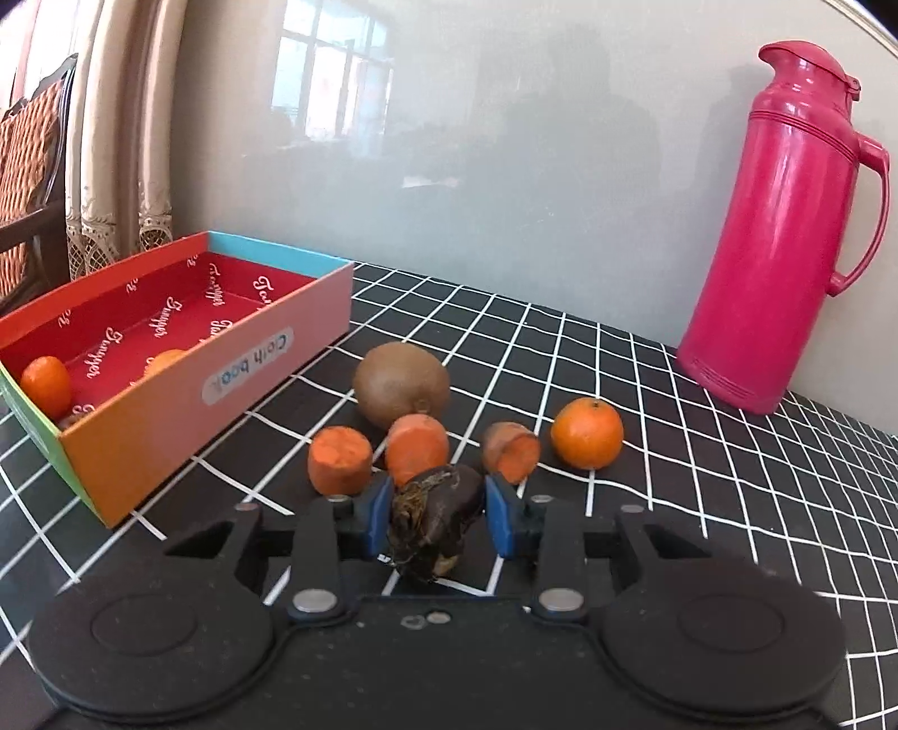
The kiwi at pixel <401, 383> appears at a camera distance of 21.0 centimetres.
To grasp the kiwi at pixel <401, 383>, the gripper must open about 5.2 centimetres.
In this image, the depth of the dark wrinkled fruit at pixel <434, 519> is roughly 11.7 centimetres.
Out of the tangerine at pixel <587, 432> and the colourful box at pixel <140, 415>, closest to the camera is the colourful box.
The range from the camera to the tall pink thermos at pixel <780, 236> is 25.8 centimetres.
